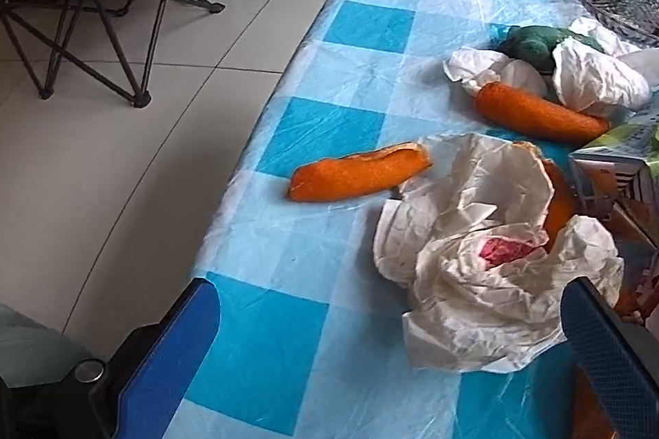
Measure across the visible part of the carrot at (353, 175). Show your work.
True size ≈ 6.5 cm
Endpoints: (289, 188), (429, 160)
Size in pixels = sqrt((429 - 289)^2 + (188 - 160)^2) = 143 px
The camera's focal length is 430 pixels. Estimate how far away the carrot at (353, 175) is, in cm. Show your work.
Depth = focal length * true size / size in pixels = 430 * 6.5 / 143 = 19.5 cm
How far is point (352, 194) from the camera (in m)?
0.189
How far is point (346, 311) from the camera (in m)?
0.161
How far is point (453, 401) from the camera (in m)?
0.138
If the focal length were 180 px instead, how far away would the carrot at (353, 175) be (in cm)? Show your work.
Depth = focal length * true size / size in pixels = 180 * 6.5 / 143 = 8.2 cm
